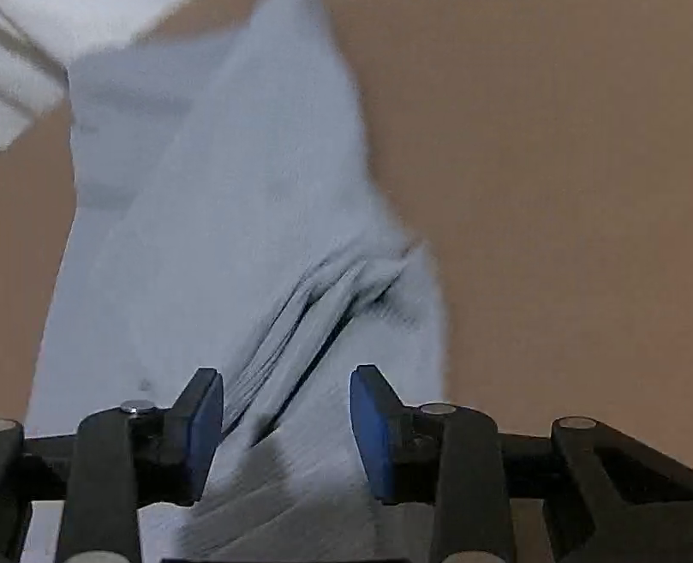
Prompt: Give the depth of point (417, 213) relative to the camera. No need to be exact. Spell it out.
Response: twenty-six centimetres

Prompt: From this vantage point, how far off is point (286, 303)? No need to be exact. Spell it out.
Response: twenty-five centimetres

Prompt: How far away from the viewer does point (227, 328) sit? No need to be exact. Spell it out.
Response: twenty-six centimetres

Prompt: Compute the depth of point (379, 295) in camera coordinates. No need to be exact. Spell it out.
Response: twenty-three centimetres

